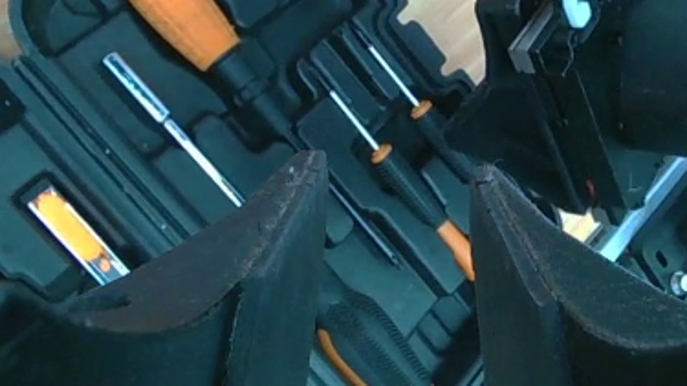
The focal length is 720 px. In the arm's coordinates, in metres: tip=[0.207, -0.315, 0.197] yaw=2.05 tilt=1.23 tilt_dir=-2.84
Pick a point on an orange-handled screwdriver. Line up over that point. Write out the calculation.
Orange-handled screwdriver: at (176, 21)
Where the gripper would land: (203, 248)
Error right in the picture: about -0.028 m
Error up in the picture: about 0.087 m
Picture right, in the arm's axes = (cos(yaw), sin(yaw)) = (cos(2.05), sin(2.05)) = (-0.461, 0.887)
Picture up, in the arm's axes = (-sin(yaw), cos(yaw)) = (-0.887, -0.461)
Move = error right * picture right + error up * picture up = -0.028 * (-0.461, 0.887) + 0.087 * (-0.887, -0.461) = (-0.064, -0.065) m
Target = tip + move = (0.207, -0.315) + (-0.064, -0.065) = (0.143, -0.380) m
Distance to move = sqrt((-0.064)^2 + (-0.065)^2) = 0.091 m
Lined up to begin with (within 0.02 m)? 0.091 >= 0.02, so no
